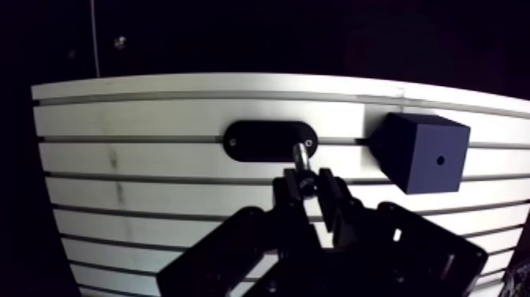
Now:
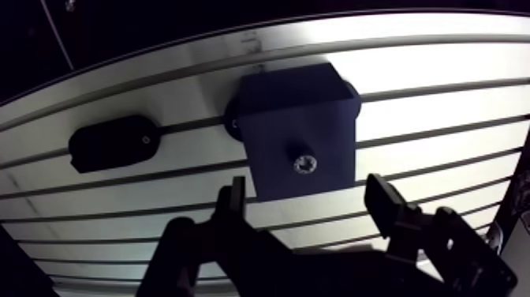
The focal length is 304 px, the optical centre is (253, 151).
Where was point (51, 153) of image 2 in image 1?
[190, 138]
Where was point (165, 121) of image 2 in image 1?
[322, 133]
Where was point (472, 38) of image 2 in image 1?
[509, 114]
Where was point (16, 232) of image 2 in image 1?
[69, 224]
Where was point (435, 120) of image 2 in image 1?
[485, 168]
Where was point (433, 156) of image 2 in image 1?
[480, 196]
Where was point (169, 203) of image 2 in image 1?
hidden
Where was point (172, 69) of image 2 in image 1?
[347, 93]
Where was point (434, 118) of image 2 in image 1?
[485, 167]
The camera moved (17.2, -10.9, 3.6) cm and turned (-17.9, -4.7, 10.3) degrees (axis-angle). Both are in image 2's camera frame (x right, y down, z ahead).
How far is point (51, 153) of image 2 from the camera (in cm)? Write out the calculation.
Match in image 1: (190, 138)
Lens distortion: too large to triangulate
Depth by eye ~ 29.0 cm
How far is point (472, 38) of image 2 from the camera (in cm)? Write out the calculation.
Match in image 1: (509, 114)
Lens distortion: too large to triangulate
Depth by eye ~ 21.6 cm
